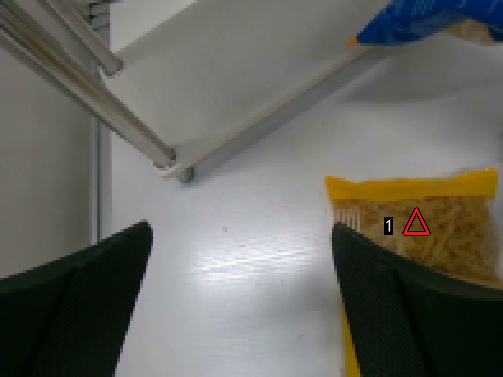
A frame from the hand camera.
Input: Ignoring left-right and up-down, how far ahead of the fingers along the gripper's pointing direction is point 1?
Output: 4.2 inches.
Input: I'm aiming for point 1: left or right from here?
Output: Right.
